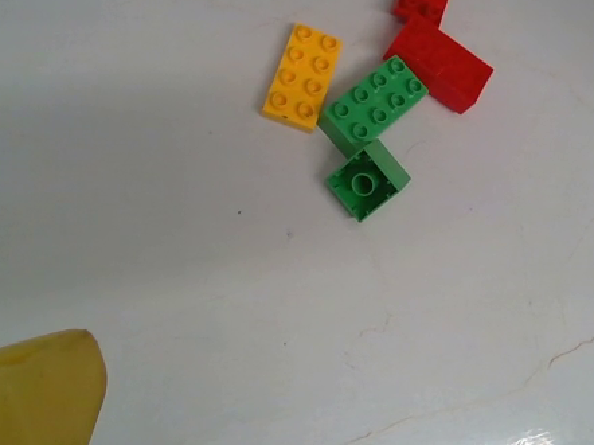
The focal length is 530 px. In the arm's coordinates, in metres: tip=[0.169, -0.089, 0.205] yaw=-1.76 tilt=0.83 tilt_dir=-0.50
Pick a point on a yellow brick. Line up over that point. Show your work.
Yellow brick: at (301, 75)
Going straight down, the gripper lands at: (247, 347)
Offset right in the image ≈ 0.022 m
Offset up in the image ≈ 0.151 m
Image right, in the arm's axes = (cos(yaw), sin(yaw)) = (cos(-1.76), sin(-1.76)) = (-0.188, -0.982)
Image up, in the arm's axes = (-sin(yaw), cos(yaw)) = (0.982, -0.188)
Move = offset right · image right + offset up · image up = 0.022 · (-0.188, -0.982) + 0.151 · (0.982, -0.188) = (0.144, -0.050) m
Goal = tip + move = (0.169, -0.089) + (0.144, -0.050) = (0.313, -0.139) m
Length of the move = √(0.144² + (-0.050)²) = 0.152 m
Lined up before moving (within 0.02 m)? 0.152 ≥ 0.02, so no
